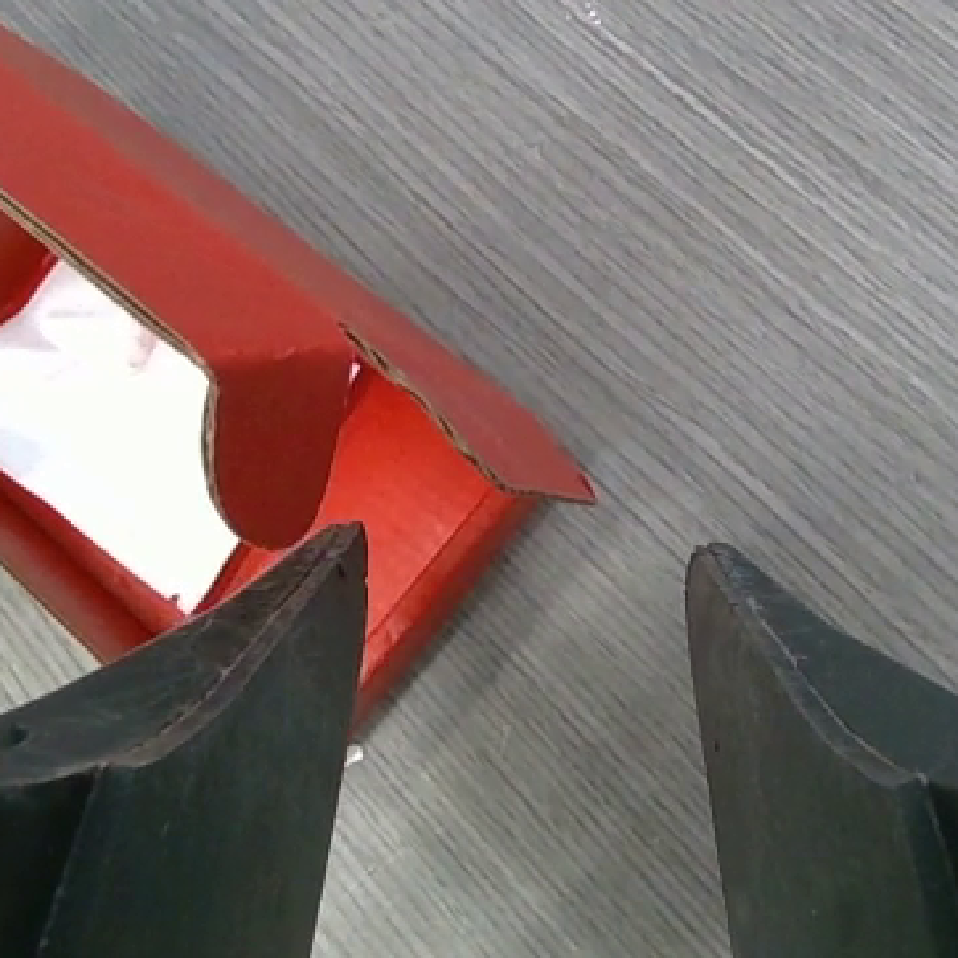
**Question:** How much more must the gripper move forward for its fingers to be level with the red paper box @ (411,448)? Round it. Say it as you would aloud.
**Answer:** five centimetres

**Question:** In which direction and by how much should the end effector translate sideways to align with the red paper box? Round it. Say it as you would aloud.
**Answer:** two centimetres left

